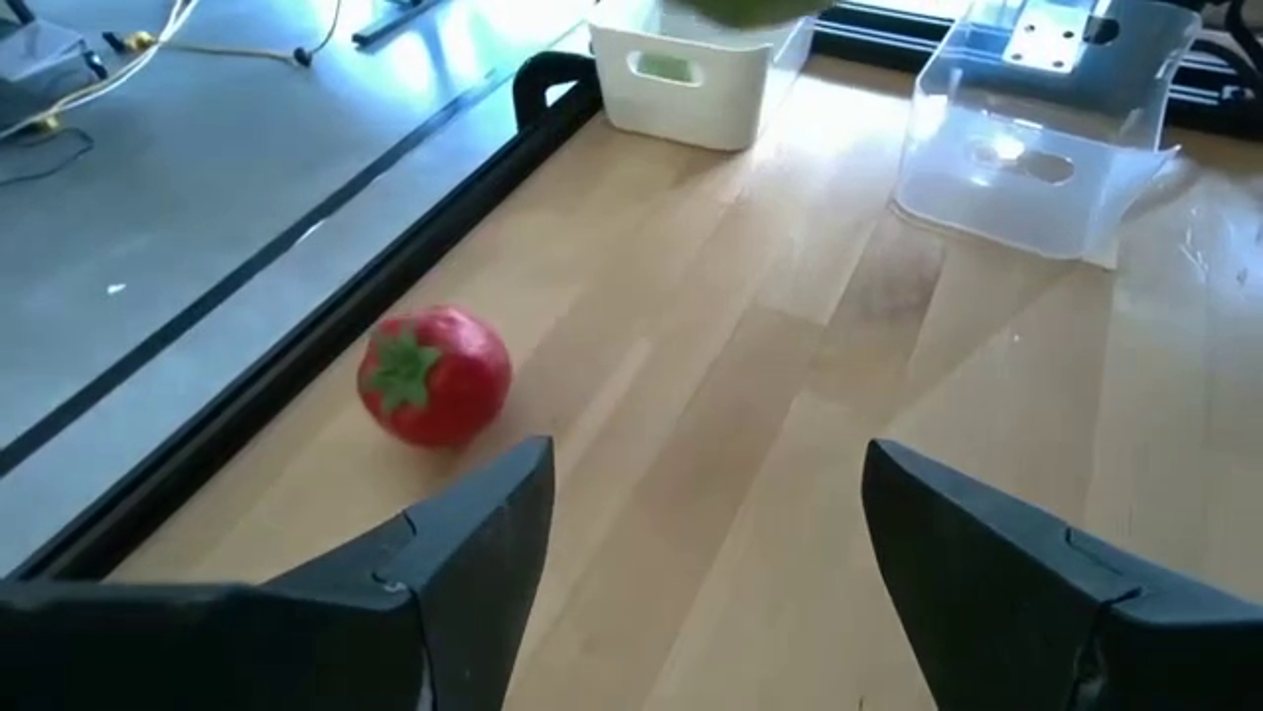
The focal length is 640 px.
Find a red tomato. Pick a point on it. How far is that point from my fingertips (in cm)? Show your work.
Where the fingertips would meet: at (696, 473), depth ~ 11.0 cm
Red tomato: at (437, 376), depth ~ 29.2 cm
Forward = object depth - fingertip depth = 29.2 - 11.0 = 18.2 cm
Right of the fingertips ~ -10.1 cm
Down from the fingertips ~ -1.2 cm
Distance = sqrt(forward**2 + right**2 + down**2) = sqrt(18.2**2 + (-10.1)**2 + (-1.2)**2) = 20.8 cm
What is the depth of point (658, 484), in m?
0.31
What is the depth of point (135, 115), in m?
2.18
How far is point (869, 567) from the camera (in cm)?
27.7
